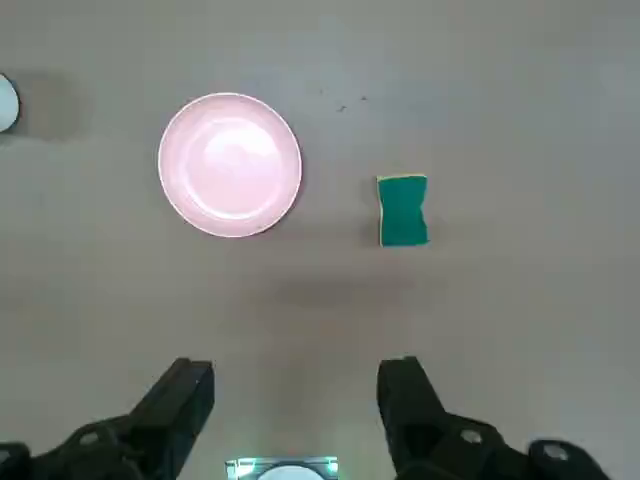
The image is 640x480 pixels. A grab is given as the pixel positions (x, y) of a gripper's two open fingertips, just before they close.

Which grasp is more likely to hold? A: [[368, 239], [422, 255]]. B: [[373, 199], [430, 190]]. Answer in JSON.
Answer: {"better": "B", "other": "slips"}

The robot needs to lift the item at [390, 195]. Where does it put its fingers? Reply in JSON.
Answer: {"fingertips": [[372, 213], [429, 209]]}

